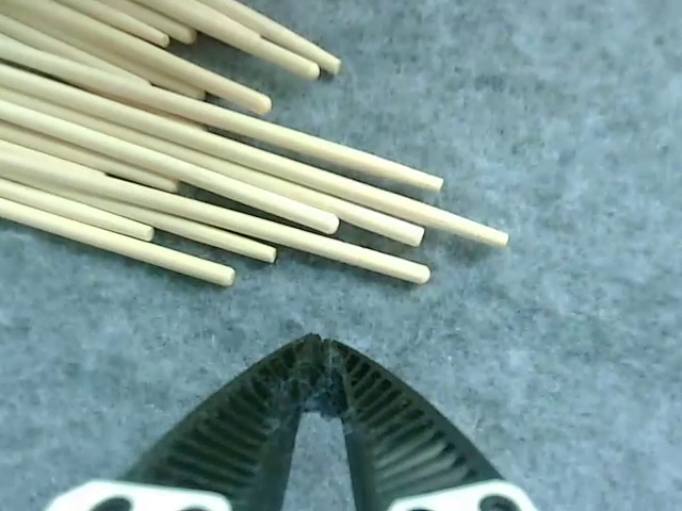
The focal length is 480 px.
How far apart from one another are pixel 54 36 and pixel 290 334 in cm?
12.0

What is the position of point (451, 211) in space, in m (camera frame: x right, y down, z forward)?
(0.029, -0.013, 0.143)

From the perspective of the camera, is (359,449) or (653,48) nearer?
(359,449)

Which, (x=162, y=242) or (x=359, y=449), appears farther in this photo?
(x=162, y=242)

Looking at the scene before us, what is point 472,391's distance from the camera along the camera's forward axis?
135mm

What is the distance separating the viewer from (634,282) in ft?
0.45

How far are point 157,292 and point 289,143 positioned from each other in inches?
2.30

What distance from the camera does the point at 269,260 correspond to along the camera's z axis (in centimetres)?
13.9

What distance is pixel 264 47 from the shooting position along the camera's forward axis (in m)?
0.15

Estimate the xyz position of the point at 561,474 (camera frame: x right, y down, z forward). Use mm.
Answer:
(57, 59, 131)

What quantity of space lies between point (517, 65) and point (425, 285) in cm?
7.5

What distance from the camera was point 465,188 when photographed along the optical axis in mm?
144

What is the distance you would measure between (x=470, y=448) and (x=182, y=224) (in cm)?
9.9

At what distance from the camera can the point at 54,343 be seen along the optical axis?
0.458 feet

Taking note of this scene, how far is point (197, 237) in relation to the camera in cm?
14.1

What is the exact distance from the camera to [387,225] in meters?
0.14

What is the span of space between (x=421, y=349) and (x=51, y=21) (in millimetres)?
154

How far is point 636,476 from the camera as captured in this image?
0.13 metres

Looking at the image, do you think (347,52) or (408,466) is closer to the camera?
(408,466)

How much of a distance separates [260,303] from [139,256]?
38 mm

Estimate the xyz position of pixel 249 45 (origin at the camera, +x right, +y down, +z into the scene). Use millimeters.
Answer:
(-32, -65, 148)
